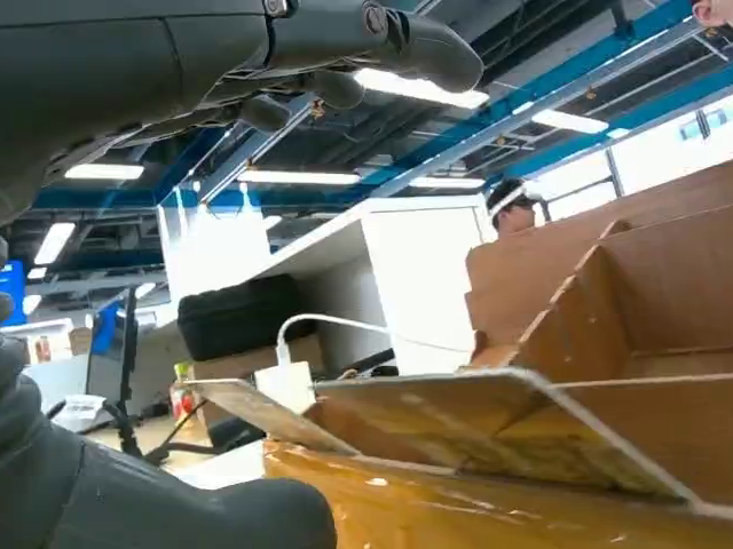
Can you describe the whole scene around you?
I'm in a bright indoor workspace with a dark ceiling, blue beams and long strip lights. A dark robotic hand reaches in from the left, and brown wooden-looking panels and an open box-like structure fill the lower right. Behind them are a white cabinet, a white cable plugged into a white block, a cluttered desk and someone with dark hair near the windows.
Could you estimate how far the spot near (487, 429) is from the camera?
3.2 inches
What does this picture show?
It shows a tilted view of an indoor workspace, with a dark robotic hand close to the camera and an open brown box-like structure in front of it.
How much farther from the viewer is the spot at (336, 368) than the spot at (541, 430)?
28.5 inches
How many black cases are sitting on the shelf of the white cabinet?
There is one black case on the shelf.
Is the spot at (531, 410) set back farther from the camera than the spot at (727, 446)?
nope
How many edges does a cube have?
A cube has twelve edges.
